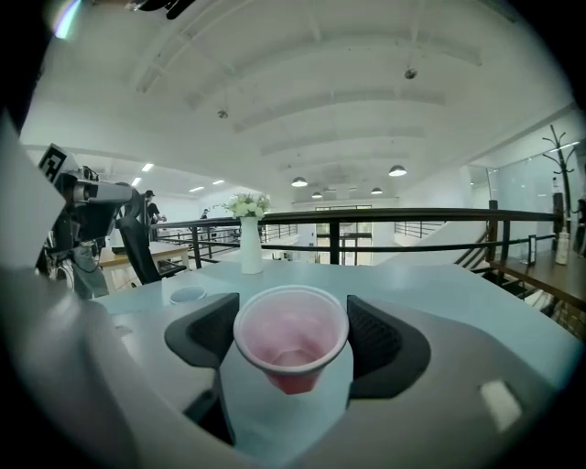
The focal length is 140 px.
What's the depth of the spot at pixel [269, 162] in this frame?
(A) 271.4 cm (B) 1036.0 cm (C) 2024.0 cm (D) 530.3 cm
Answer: (D) 530.3 cm
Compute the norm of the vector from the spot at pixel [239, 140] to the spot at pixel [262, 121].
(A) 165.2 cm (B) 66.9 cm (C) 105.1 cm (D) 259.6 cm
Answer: (C) 105.1 cm
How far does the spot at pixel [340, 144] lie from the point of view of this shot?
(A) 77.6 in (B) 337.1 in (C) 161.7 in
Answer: (C) 161.7 in
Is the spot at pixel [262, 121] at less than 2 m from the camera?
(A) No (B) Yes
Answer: (A) No
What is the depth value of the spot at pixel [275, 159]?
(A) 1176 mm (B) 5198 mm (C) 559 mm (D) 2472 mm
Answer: (B) 5198 mm
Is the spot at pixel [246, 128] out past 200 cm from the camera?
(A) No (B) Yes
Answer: (B) Yes
